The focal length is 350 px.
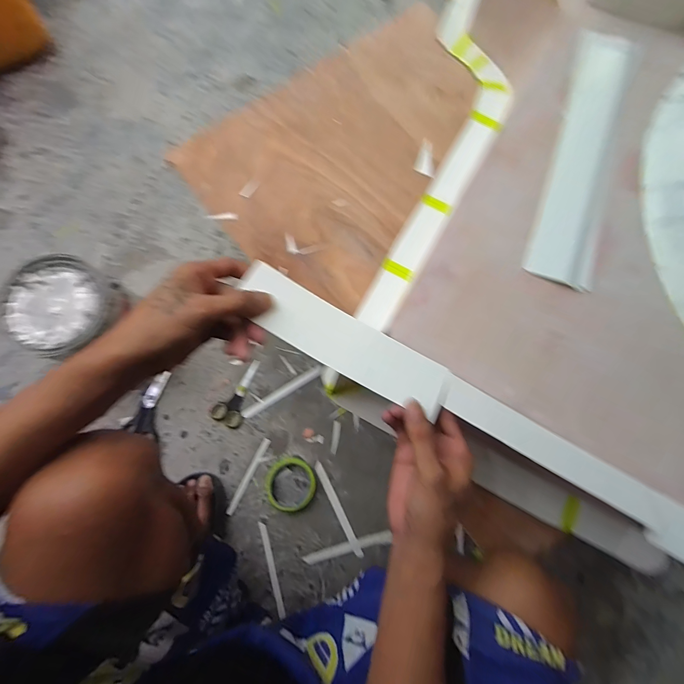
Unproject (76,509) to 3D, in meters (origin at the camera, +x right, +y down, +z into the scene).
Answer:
(-0.199, 0.126, 0.264)

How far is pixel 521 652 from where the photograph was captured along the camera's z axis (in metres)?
0.306

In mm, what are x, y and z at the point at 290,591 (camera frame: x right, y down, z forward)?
(-95, 460, 650)

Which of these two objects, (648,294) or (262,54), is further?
(262,54)

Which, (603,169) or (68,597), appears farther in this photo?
(603,169)

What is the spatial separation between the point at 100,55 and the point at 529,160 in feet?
3.685

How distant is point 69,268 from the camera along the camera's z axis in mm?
562

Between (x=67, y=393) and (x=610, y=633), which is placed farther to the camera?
(x=610, y=633)

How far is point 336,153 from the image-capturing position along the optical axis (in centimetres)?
56.7

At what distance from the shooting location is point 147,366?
0.987 ft

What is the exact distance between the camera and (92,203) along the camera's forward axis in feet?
2.647

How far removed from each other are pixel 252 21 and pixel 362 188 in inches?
29.79

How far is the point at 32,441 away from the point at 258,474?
457 millimetres

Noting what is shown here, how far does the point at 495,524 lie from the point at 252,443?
17.64 inches

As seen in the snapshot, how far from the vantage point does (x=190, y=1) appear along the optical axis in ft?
3.061

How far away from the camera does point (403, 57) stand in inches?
24.34

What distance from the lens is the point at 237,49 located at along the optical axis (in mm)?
903

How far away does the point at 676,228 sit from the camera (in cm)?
38.9

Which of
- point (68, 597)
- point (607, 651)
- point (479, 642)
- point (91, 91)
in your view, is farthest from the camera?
point (91, 91)

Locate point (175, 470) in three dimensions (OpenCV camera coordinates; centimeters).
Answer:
(-32.0, 24.7, 67.8)

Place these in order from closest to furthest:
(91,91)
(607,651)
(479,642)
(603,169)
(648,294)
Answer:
(479,642)
(648,294)
(603,169)
(607,651)
(91,91)

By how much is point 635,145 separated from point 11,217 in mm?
1169

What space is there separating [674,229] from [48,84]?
4.342 feet
